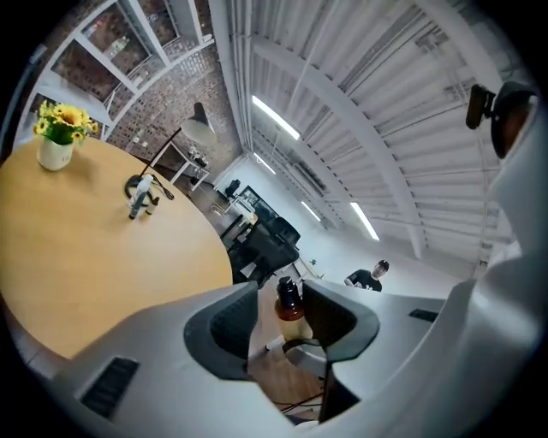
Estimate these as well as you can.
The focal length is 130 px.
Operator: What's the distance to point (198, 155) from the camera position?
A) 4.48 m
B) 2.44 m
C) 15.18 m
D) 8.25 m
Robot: B)
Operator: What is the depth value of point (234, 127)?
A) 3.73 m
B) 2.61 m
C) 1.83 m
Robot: A)
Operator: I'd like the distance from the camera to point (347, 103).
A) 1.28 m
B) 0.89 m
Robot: A)
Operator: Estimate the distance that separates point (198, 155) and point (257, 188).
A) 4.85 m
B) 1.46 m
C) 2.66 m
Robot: C)
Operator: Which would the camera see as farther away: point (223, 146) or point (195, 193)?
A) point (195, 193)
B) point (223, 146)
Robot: B)
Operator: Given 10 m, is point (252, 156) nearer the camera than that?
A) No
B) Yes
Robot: B)
